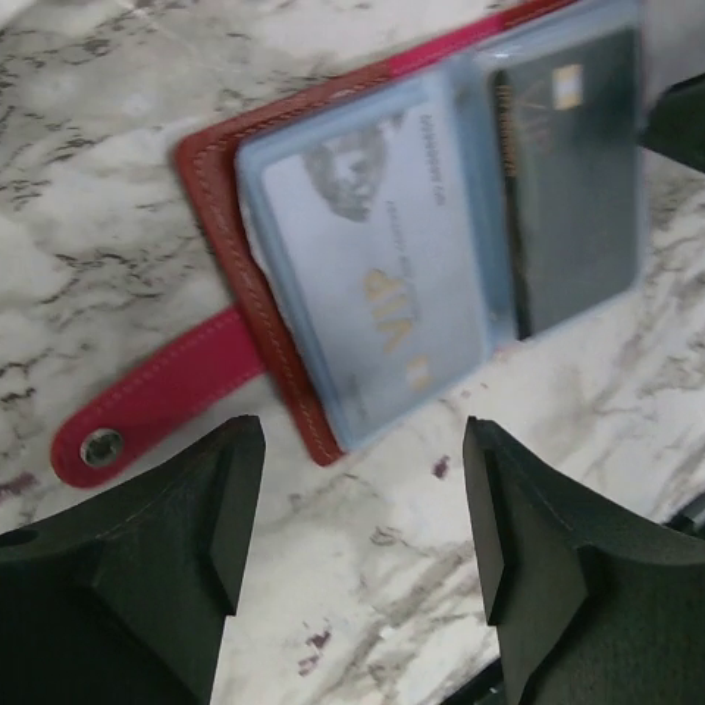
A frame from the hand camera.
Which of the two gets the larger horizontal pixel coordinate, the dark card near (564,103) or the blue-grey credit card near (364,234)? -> the dark card
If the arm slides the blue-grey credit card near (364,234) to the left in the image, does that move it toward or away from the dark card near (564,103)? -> away from
